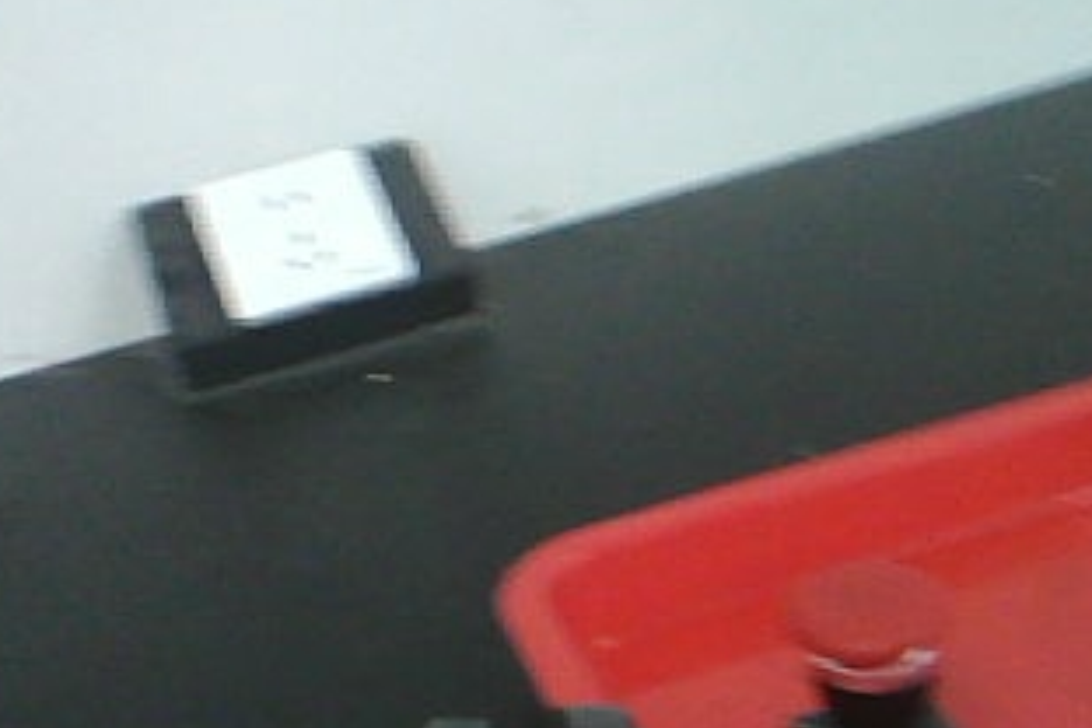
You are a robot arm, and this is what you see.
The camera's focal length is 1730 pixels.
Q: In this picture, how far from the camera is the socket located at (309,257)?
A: 83 cm
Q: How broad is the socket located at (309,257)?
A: 14 cm
